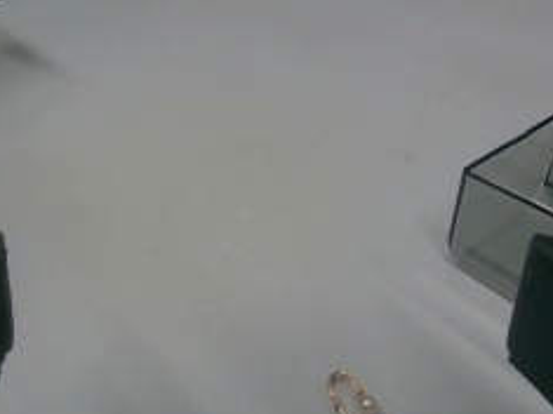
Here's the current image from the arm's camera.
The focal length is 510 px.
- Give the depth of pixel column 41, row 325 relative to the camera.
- around 18.5 centimeters
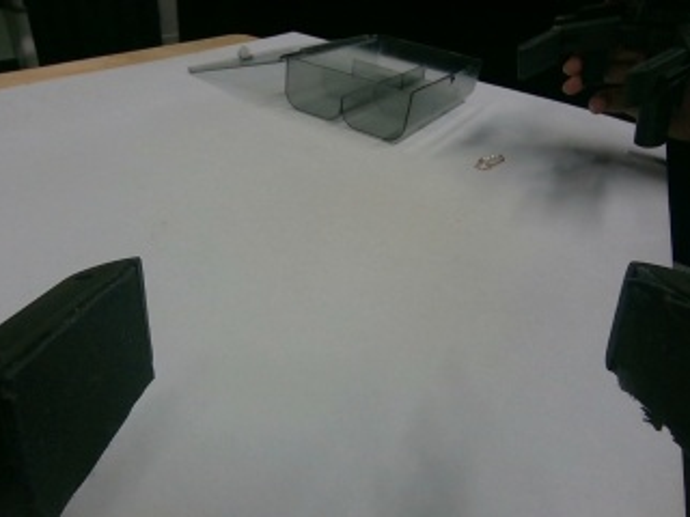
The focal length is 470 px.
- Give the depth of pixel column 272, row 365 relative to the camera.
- around 18.8 centimeters
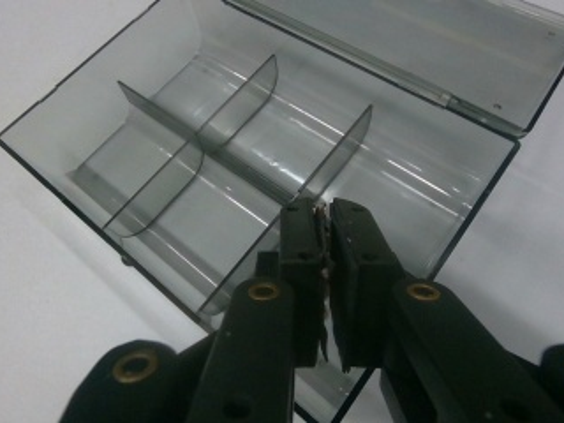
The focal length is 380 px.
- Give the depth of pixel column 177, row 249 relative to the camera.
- around 18.7 centimeters
